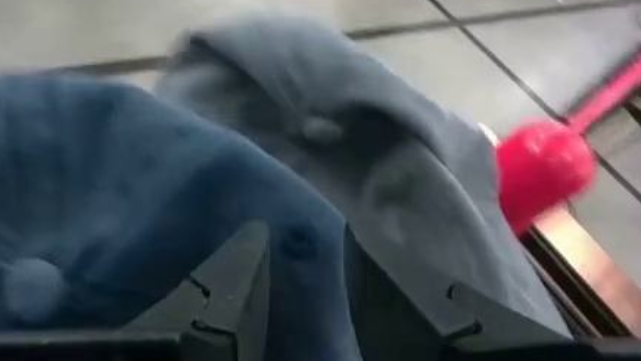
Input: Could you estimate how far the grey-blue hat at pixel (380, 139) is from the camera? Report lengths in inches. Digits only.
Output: 7.3
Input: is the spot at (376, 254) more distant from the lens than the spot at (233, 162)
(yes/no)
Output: no
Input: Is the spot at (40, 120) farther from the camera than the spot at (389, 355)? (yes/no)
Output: yes
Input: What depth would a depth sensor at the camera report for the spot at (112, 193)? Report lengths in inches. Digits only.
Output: 4.9
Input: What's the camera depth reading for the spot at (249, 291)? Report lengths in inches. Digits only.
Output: 2.9
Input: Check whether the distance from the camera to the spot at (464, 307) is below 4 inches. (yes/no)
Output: yes
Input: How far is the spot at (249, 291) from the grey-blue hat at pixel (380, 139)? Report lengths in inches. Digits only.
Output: 4.8
